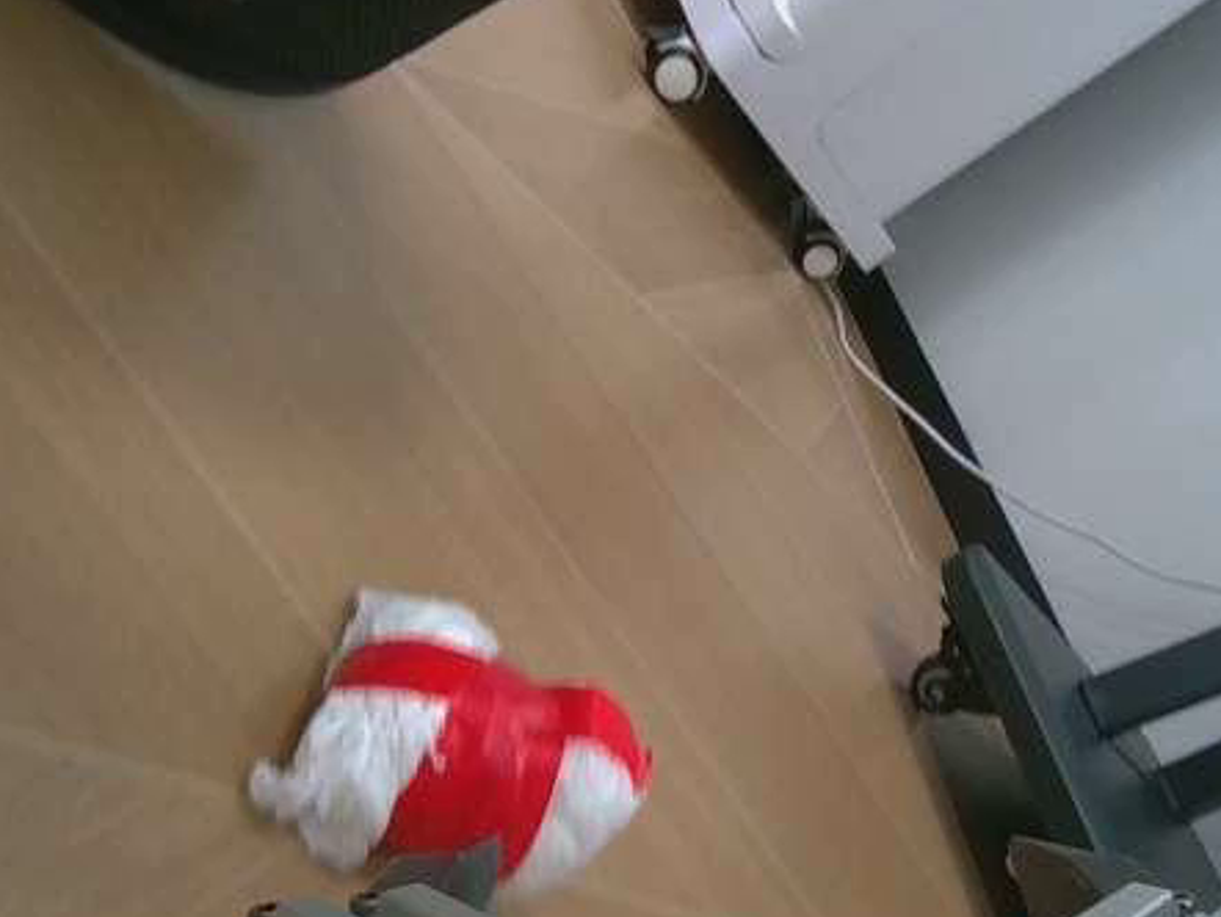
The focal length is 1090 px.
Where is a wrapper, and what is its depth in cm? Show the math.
Position in the image: (457, 752)
Endpoints: (320, 692), (596, 855)
Apparent size = sqrt((596 - 320)**2 + (855 - 692)**2) = 321 px
True size ~ 7.8 cm
Depth = focal length * true size / apparent size = 1090 * 7.8 / 321 = 26.5 cm
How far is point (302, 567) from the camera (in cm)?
28.9
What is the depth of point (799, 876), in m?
0.451
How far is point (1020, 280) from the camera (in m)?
1.284
